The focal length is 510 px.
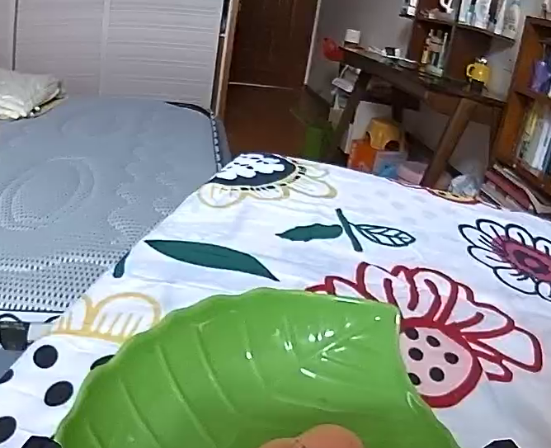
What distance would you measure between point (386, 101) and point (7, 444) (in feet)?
9.353

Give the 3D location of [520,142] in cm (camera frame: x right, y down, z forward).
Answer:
(86.4, -31.3, 164.8)

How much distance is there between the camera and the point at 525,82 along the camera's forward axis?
1.575m

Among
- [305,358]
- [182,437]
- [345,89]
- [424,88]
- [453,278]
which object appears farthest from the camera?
[345,89]

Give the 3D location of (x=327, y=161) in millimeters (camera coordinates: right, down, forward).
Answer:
(304, -369, 2947)

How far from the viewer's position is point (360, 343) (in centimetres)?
27.2

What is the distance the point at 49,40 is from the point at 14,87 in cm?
146.7

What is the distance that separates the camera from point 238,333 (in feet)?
0.885

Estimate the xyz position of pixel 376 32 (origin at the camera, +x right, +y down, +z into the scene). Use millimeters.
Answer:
(740, -1435, 3540)

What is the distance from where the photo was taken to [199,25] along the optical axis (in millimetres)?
3276

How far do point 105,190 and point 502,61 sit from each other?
1.689m

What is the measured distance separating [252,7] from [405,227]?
5095 millimetres

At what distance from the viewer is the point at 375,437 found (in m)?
0.238

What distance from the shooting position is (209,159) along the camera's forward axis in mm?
1665

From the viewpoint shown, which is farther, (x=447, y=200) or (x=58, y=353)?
(x=447, y=200)

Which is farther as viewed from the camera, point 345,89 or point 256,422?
point 345,89

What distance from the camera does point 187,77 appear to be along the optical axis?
3.402m

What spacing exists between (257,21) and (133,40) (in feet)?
7.235

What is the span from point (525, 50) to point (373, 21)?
89.70 inches

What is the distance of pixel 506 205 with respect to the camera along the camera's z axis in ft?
5.121

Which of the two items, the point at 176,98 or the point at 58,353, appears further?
the point at 176,98

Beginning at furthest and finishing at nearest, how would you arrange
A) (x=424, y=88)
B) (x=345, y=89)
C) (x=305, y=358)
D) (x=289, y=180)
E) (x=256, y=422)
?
(x=345, y=89) → (x=424, y=88) → (x=289, y=180) → (x=305, y=358) → (x=256, y=422)

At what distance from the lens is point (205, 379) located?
10.10 inches
